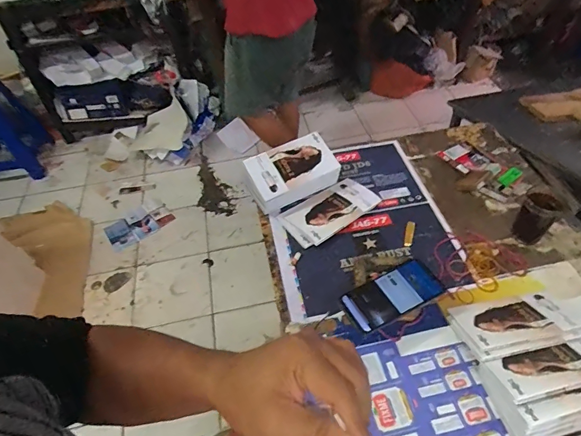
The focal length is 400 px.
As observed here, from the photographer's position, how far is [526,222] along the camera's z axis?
68.2cm

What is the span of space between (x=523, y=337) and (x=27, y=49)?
273.0 centimetres

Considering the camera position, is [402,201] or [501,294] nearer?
[501,294]

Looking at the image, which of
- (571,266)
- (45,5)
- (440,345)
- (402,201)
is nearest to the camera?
(440,345)

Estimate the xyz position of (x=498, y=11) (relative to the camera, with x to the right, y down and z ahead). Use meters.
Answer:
(1.151, -1.140, 2.205)

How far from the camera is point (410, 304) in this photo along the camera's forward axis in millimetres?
621

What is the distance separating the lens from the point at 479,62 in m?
2.356

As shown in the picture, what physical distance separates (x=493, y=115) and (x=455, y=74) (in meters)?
0.933

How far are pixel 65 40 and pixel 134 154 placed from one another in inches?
28.11

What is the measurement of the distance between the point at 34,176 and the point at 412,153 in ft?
7.278

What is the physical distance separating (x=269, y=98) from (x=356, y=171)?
92.7cm

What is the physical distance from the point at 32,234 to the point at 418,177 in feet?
6.296

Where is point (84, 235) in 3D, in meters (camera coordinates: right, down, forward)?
(-0.982, 0.086, 1.919)

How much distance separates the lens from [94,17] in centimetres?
215.2

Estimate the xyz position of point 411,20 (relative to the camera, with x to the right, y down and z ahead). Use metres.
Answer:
(0.657, -1.074, 2.171)

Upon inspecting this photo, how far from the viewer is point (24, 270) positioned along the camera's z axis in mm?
1574

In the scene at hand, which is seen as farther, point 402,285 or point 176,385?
point 402,285

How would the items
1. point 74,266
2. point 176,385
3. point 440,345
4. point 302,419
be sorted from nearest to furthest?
point 302,419 → point 176,385 → point 440,345 → point 74,266

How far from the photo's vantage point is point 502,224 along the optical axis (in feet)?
2.537

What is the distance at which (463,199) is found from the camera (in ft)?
2.712

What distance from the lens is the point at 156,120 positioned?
89.03 inches

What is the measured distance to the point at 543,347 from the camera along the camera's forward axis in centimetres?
56.0

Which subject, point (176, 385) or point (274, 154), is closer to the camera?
point (176, 385)
